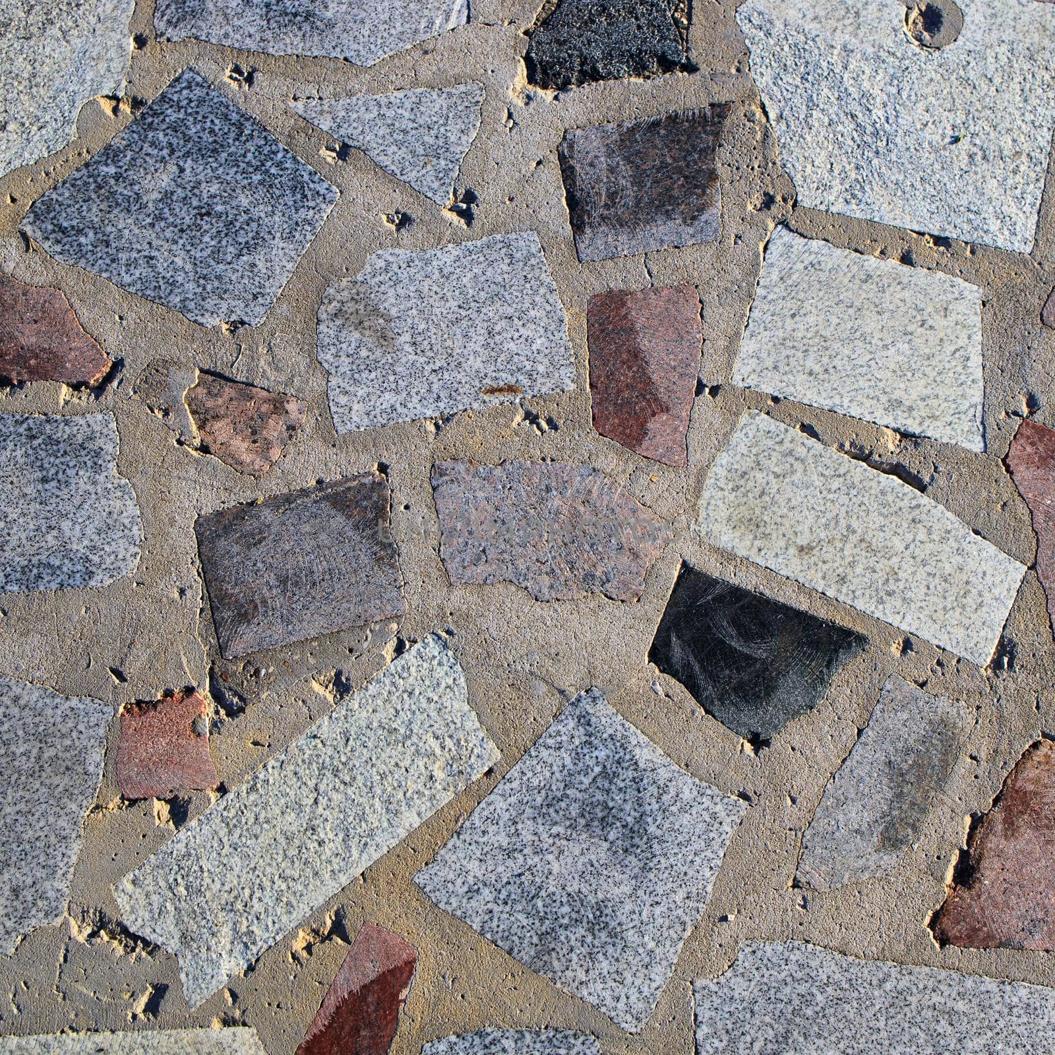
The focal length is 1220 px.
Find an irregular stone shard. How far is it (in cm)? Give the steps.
Position in the image: (310, 819)
Opposite edges: (158, 942), (465, 692)
Apparent span = √((465 − 158)² + (942 − 692)²) = 396 px
Actual span ≈ 20.8 cm
Distance from the camera = focal length × actual span / apparent span = 1220 × 20.8 / 396 = 64.1 cm
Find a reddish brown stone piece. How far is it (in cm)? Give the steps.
Position in the image: (646, 367)
Opposite edges: (643, 291), (648, 456)
Apparent span = √((648 − 643)² + (456 − 291)²) = 165 px
Actual span ≈ 8.9 cm
Distance from the camera = focal length × actual span / apparent span = 1220 × 8.9 / 165 = 65.8 cm
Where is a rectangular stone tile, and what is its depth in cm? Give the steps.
Position in the image: (858, 538)
Opposite edges: (715, 462), (1007, 617)
Apparent span = √((1007 − 715)² + (617 − 462)²) = 331 px
Actual span ≈ 17.9 cm
Distance from the camera = focal length × actual span / apparent span = 1220 × 17.9 / 331 = 66.0 cm
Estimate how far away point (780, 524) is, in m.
0.656
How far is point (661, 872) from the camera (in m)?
0.647
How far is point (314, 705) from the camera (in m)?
0.644
